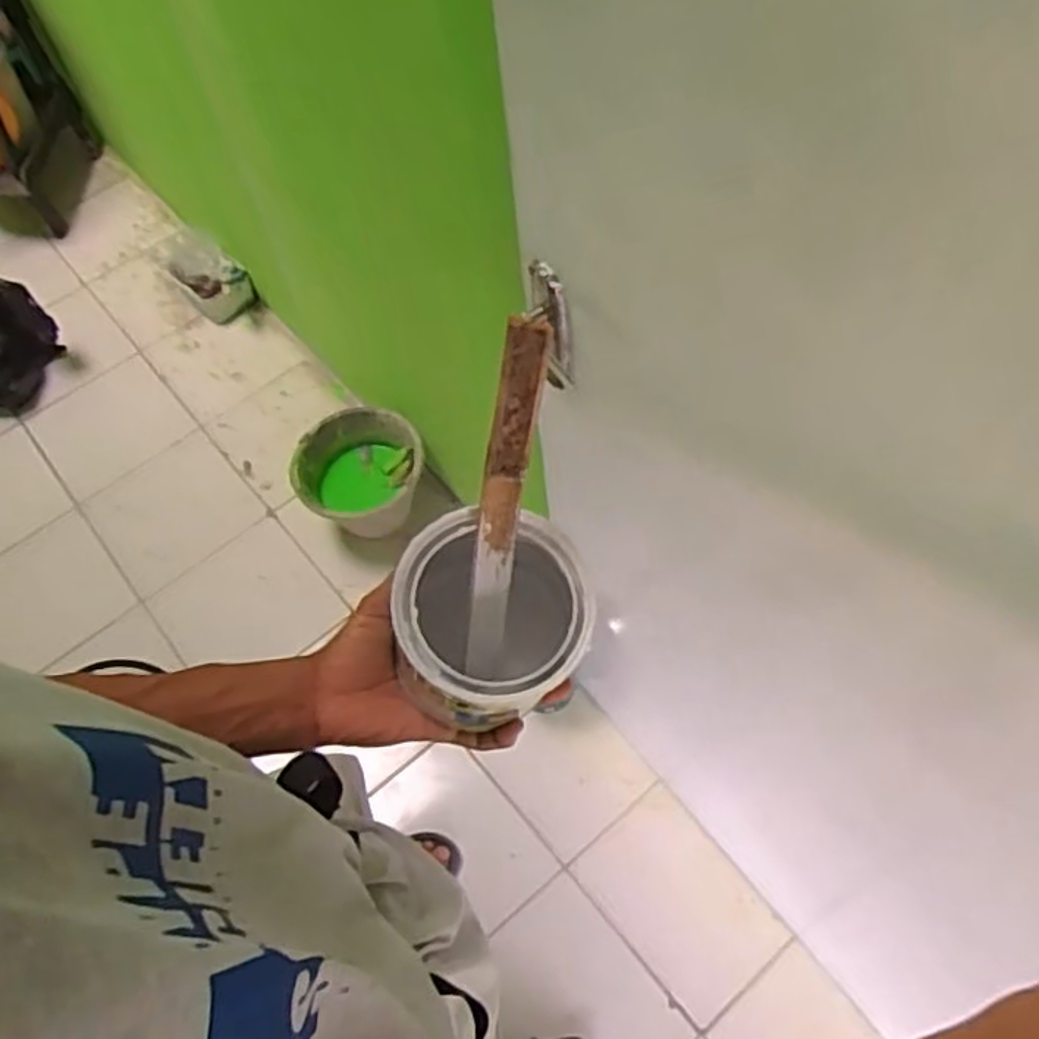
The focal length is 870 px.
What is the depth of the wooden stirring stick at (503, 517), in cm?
45.9
